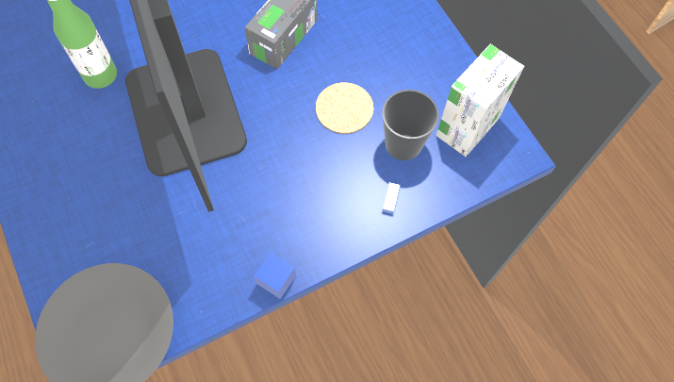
In camera coordinates, the cube at column 275, row 275 has a depth of 97.1 cm.
The camera is separated from point column 95, row 360 by 95.8 cm.
The segment joining the box at column 282, row 23 and the cube at column 275, row 275 has a length of 43.5 cm.
